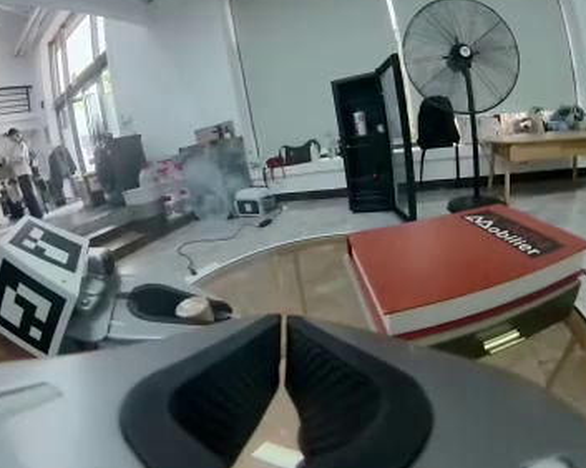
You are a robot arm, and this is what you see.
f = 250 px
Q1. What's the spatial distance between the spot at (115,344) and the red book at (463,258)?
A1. 0.32 meters

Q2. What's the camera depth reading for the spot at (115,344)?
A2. 0.14 meters

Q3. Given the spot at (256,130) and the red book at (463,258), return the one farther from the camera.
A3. the spot at (256,130)

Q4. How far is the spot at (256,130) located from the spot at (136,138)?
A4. 1.64 meters

